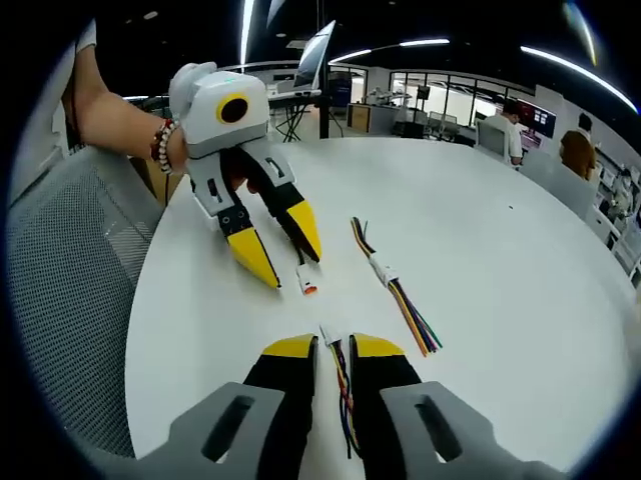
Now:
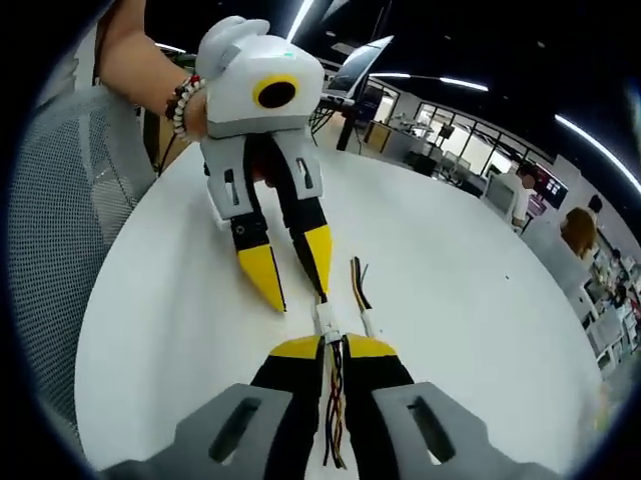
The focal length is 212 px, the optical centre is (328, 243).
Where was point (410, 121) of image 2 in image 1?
[385, 93]
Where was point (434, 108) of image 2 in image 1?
[404, 74]
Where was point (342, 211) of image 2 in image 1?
[334, 192]
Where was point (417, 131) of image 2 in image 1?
[395, 101]
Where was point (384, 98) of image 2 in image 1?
[353, 79]
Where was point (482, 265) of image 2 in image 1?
[484, 204]
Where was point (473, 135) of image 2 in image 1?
[450, 89]
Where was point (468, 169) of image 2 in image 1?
[455, 123]
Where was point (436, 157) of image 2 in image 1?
[421, 120]
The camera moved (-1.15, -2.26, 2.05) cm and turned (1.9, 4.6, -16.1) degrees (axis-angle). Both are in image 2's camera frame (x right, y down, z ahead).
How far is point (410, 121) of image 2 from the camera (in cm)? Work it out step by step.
Same point in image 1: (385, 93)
Lens distortion: too large to triangulate
Depth by eye ≈ 439.3 cm
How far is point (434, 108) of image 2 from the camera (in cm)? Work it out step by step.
Same point in image 1: (404, 74)
Lens distortion: too large to triangulate
Depth by eye ≈ 486.5 cm
